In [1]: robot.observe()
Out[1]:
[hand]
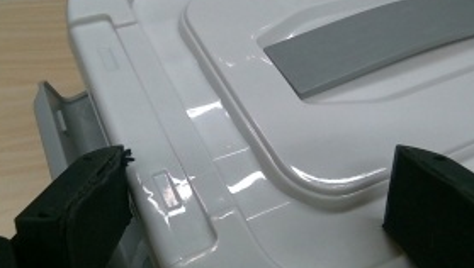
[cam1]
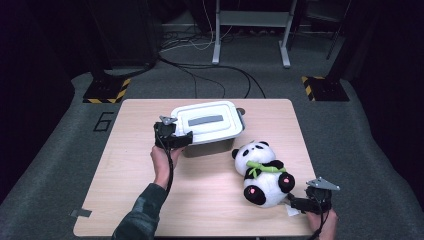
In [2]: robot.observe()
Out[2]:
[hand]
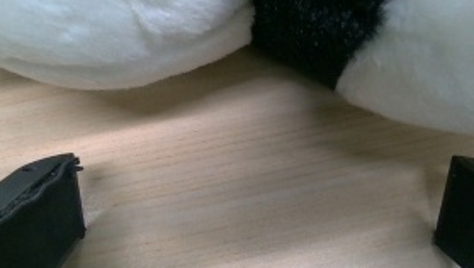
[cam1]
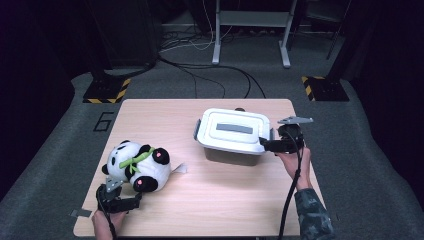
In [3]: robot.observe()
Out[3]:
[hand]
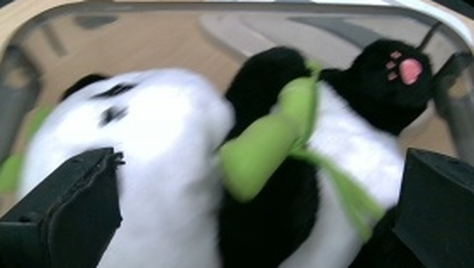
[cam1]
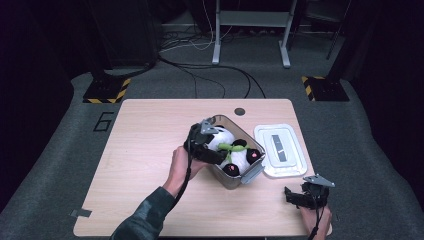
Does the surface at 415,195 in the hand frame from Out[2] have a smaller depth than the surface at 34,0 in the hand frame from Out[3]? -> yes
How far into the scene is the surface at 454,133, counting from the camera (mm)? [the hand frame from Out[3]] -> approximately 193 millimeters
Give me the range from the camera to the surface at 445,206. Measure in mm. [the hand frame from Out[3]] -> approximately 79 millimeters
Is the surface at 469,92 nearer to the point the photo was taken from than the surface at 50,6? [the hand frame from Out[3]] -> yes
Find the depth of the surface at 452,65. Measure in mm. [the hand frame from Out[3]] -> approximately 199 millimeters
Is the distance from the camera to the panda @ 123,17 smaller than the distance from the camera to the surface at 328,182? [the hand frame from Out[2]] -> yes
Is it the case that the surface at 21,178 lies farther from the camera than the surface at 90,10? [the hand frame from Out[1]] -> yes
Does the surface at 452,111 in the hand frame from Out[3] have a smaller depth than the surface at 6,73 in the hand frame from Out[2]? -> no
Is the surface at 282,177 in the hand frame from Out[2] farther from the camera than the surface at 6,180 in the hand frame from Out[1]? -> no
